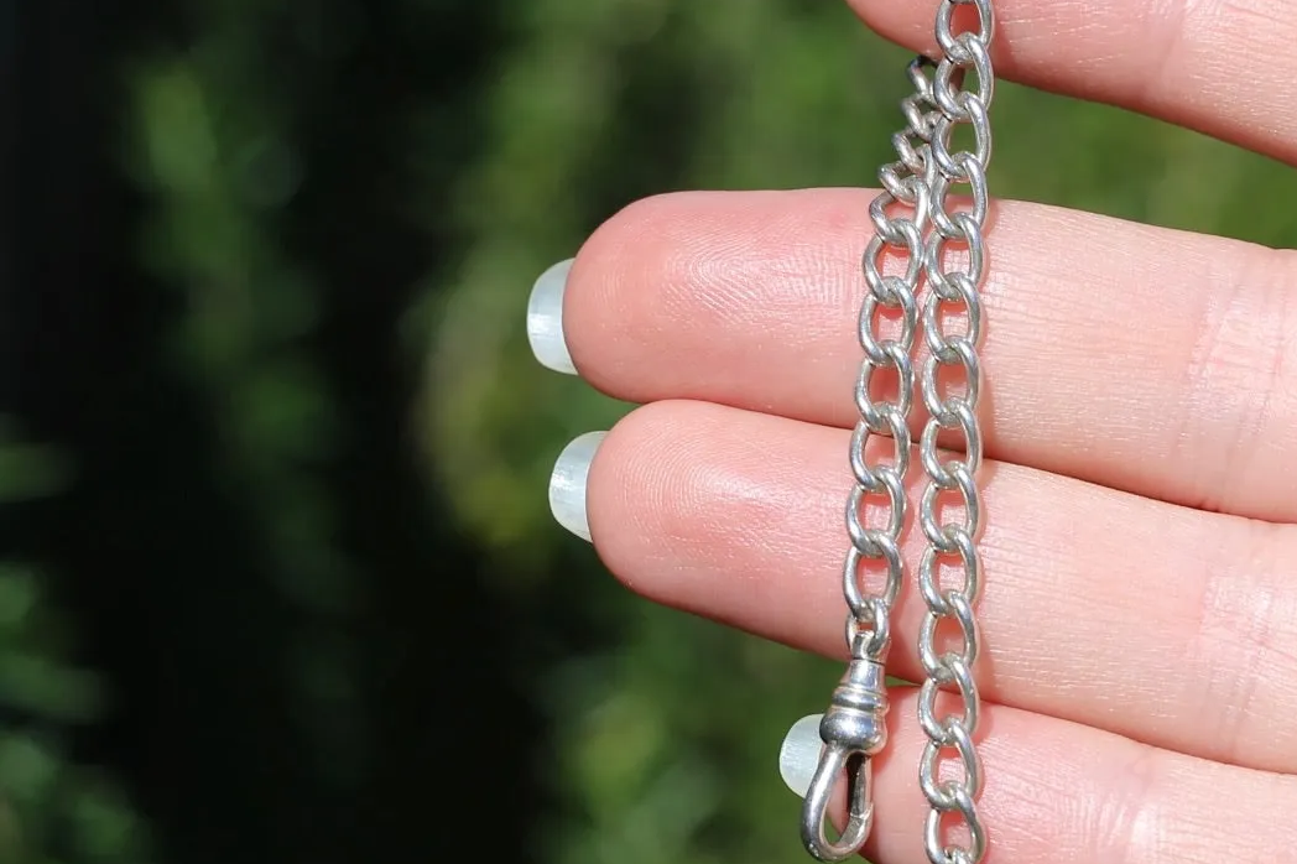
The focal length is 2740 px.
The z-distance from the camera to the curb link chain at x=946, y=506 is 21 cm.
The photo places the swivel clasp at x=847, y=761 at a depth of 21 cm.
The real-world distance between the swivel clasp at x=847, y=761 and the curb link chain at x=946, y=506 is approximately 2 cm.
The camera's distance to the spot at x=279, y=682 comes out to 26 cm.
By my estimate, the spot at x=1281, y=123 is 21 cm from the camera.
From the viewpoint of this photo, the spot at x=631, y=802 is 26 cm away.
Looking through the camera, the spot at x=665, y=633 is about 28 cm away.
